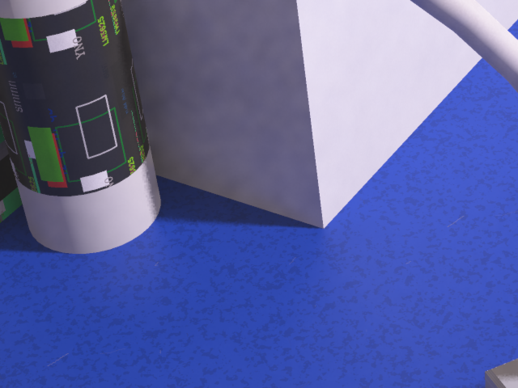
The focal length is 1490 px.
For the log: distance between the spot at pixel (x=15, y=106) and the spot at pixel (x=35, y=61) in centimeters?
3.4 cm
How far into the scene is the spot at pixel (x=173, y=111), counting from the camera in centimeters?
82.5 cm
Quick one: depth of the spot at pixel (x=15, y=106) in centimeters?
76.4 cm
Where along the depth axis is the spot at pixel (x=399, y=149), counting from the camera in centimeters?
85.8 cm
